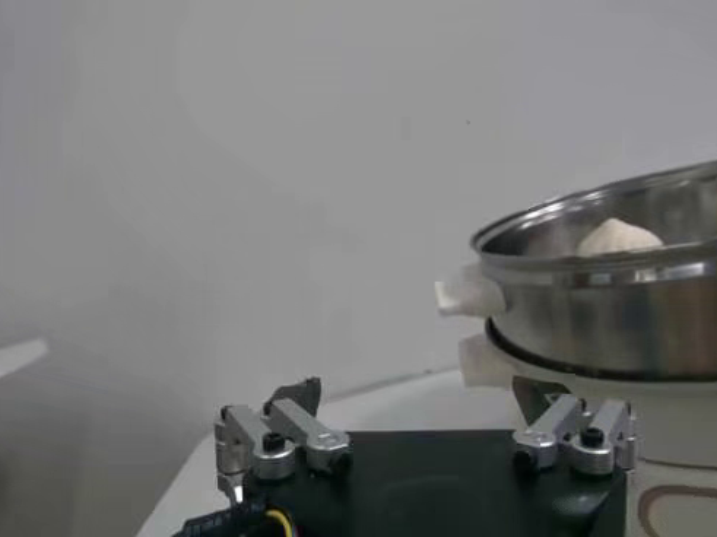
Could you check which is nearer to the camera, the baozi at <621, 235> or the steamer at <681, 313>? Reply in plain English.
Checking the baozi at <621, 235> against the steamer at <681, 313>, the one with less depth is the steamer.
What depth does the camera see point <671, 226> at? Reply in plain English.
Point <671, 226> has a depth from the camera of 0.434 meters.
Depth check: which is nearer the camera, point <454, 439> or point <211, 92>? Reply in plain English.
Of point <454, 439> and point <211, 92>, nearest the camera position is point <454, 439>.
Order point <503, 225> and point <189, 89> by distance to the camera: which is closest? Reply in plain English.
In the depth comparison of point <503, 225> and point <189, 89>, the closer one is point <503, 225>.
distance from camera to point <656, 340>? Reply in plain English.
In this image, the depth of point <656, 340> is roughly 0.236 meters.
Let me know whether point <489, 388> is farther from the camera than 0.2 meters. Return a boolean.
true
